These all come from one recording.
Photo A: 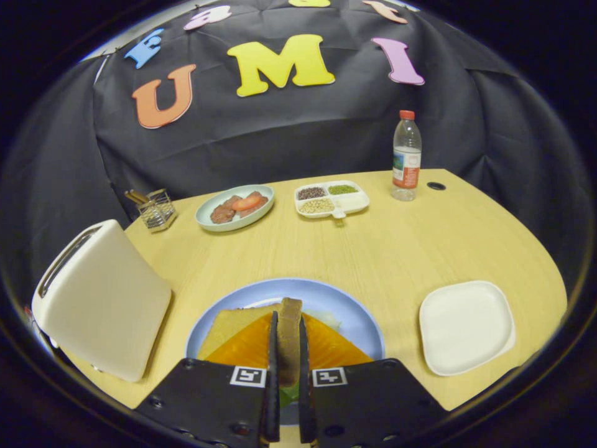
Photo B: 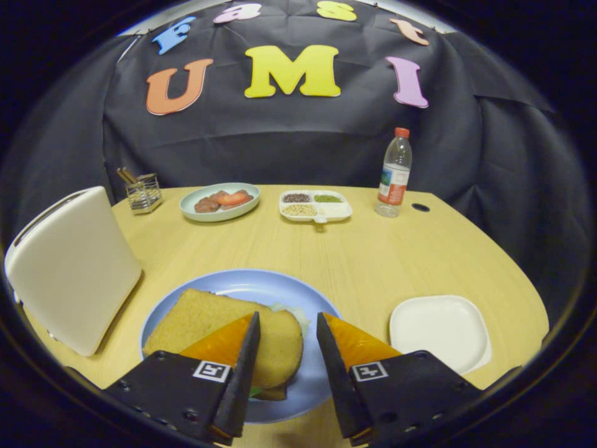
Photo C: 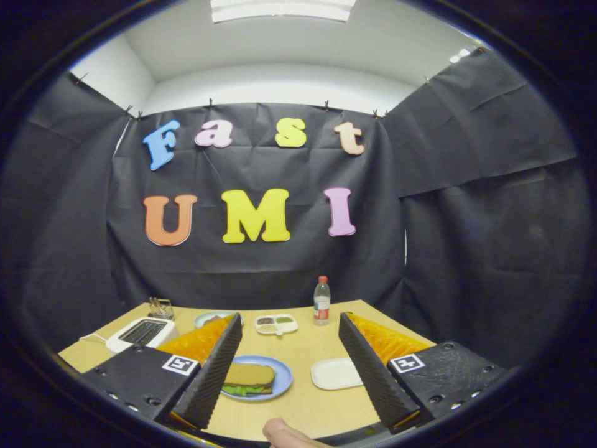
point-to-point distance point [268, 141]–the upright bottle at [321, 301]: 99.1 centimetres.
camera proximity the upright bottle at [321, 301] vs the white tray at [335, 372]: The white tray.
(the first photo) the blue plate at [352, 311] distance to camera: 18.5 centimetres.
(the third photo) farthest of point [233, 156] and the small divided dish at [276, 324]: Point [233, 156].
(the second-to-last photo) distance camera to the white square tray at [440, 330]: 15.6 centimetres.
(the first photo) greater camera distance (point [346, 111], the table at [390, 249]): Point [346, 111].
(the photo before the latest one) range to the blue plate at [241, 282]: 22.8 centimetres.
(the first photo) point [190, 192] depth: 74.0 centimetres.
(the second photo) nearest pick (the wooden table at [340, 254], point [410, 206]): The wooden table at [340, 254].
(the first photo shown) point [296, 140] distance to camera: 65.9 centimetres.
